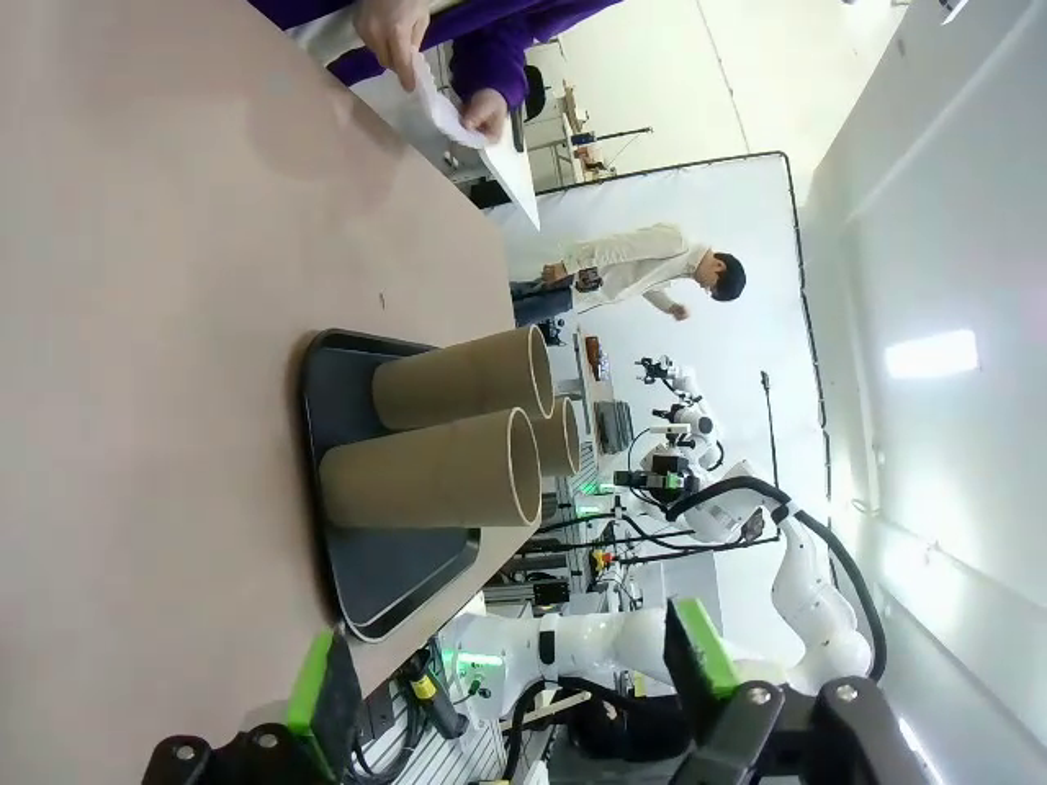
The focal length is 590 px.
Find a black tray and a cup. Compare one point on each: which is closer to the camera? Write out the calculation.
Black tray: pixel (383, 571), depth ≈ 51.0 cm
Cup: pixel (467, 473), depth ≈ 38.5 cm
Depths: 38.5 < 51.0
Closer: cup
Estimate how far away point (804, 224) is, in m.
3.574
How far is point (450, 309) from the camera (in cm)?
83.4
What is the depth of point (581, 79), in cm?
372.6
